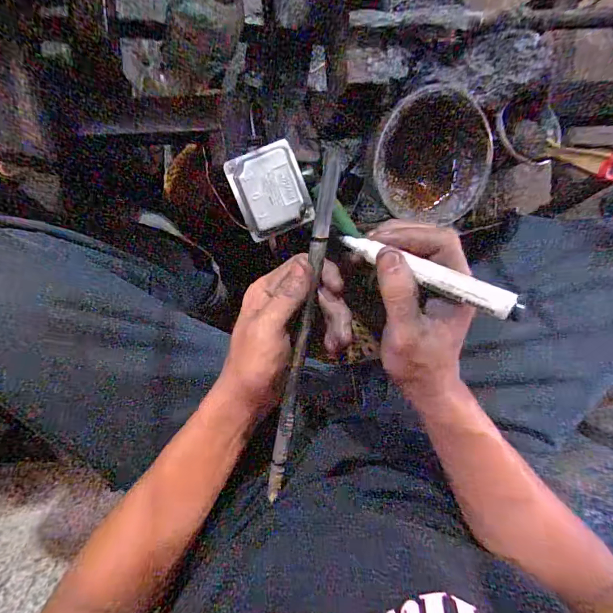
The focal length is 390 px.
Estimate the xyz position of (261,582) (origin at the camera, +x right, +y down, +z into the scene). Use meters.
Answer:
(-0.034, 0.207, 0.292)

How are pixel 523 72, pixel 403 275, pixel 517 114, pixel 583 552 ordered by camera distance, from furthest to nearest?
pixel 517 114 > pixel 523 72 > pixel 583 552 > pixel 403 275

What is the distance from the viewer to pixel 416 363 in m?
0.27

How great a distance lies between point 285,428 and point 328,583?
4.65 inches

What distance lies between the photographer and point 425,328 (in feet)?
0.85

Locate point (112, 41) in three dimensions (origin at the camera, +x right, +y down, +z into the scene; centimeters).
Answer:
(-23.0, -31.4, 46.2)

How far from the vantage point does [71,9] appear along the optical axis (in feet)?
1.36

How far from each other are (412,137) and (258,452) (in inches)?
13.04

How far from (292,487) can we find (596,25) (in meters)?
0.51

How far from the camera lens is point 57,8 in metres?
0.41

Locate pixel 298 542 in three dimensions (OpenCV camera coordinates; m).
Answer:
(-0.007, 0.189, 0.312)

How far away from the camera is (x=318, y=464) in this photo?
0.34 m

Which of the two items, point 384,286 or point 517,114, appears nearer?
point 384,286

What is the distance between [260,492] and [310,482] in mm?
43

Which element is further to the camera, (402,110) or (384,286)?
(402,110)

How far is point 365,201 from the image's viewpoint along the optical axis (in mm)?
409

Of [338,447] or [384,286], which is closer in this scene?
[384,286]

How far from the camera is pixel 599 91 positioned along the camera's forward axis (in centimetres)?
47.7

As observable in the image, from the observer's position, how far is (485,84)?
0.37m

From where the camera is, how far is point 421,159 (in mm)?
401

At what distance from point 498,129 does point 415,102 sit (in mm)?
96

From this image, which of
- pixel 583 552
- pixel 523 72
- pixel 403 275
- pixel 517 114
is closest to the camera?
pixel 403 275

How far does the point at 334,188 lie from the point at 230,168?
112 millimetres
